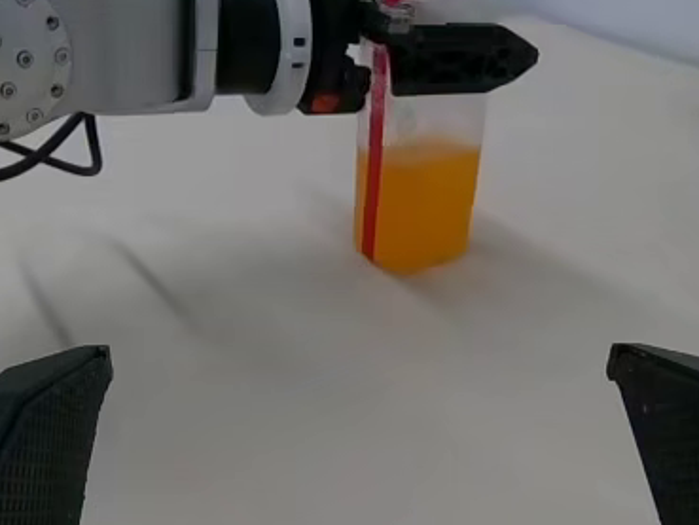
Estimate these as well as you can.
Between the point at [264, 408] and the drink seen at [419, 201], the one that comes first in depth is the point at [264, 408].
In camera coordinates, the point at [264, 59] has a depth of 11.8 inches.
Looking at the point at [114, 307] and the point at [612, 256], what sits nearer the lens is the point at [114, 307].
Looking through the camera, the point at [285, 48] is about 11.8 inches away.
